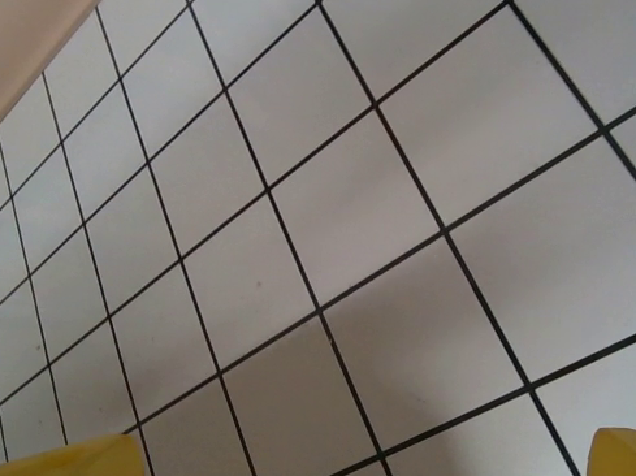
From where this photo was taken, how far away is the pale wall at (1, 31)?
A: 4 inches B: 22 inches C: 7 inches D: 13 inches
B
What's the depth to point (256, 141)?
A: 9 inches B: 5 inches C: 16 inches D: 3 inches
C
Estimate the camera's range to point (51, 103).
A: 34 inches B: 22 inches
B
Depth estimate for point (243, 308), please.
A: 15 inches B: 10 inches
A
